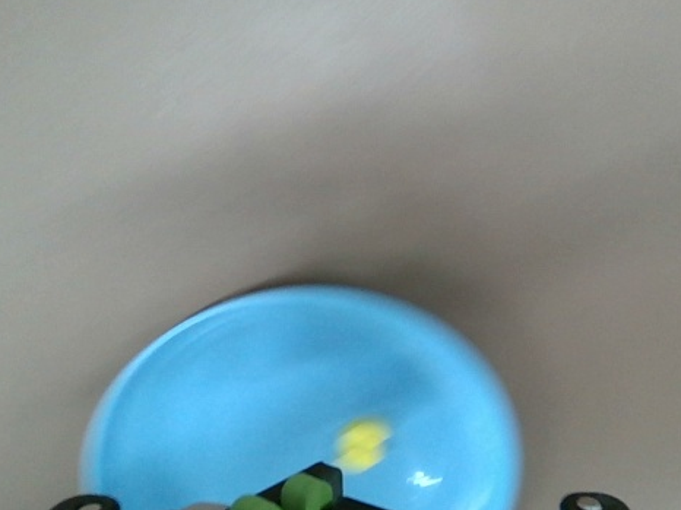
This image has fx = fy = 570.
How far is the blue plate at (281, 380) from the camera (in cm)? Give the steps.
Actual span ≈ 18.2 cm
Edges: (101, 401), (510, 408)
Span in the image = √((510 - 101)² + (408 - 401)²) = 409 px
Depth = focal length × actual span / span in the image = 570 × 18.2 / 409 = 25.4 cm
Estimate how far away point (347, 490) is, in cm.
28.4
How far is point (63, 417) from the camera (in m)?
0.274
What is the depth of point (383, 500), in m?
0.127
